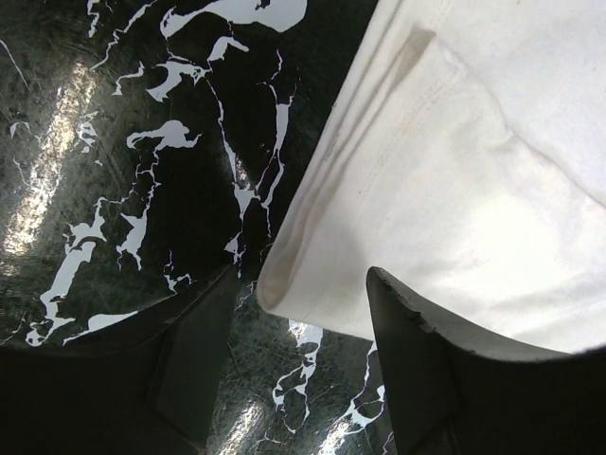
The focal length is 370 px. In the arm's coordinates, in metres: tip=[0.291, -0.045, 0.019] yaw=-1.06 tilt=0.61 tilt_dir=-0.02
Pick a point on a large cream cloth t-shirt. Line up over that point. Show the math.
Large cream cloth t-shirt: pixel (455, 177)
Where the gripper would land: (291, 267)
Offset right in the image ≈ 0.081 m
Offset up in the image ≈ 0.035 m
Image right, in the arm's axes = (cos(yaw), sin(yaw)) = (cos(-1.06), sin(-1.06)) = (0.489, -0.872)
Image up, in the arm's axes = (-sin(yaw), cos(yaw)) = (0.872, 0.489)
Move = offset right × image right + offset up × image up = 0.081 × (0.489, -0.872) + 0.035 × (0.872, 0.489) = (0.070, -0.054) m
Target = tip + move = (0.291, -0.045) + (0.070, -0.054) = (0.361, -0.099) m
Distance to move = √(0.070² + (-0.054)²) = 0.088 m
Lined up to begin with (within 0.02 m)? 0.088 ≥ 0.02, so no
